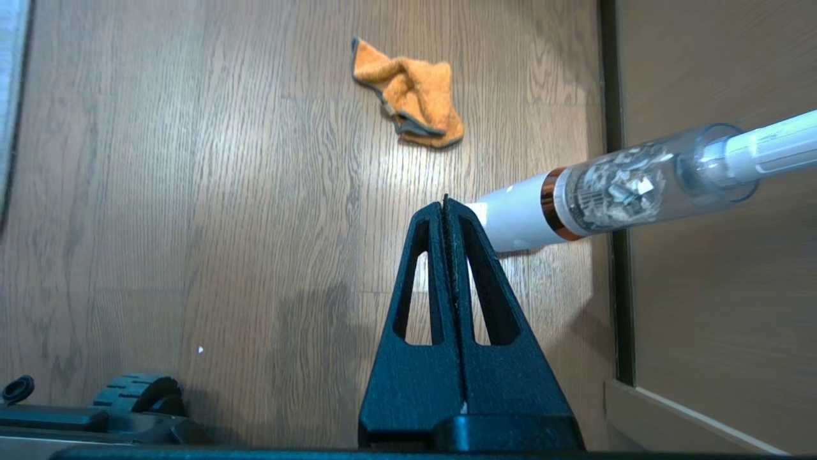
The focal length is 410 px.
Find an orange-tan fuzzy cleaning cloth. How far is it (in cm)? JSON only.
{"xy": [410, 82], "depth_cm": 59.8}
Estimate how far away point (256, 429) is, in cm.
56.4
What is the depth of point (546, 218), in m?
0.393
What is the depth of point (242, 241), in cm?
59.9
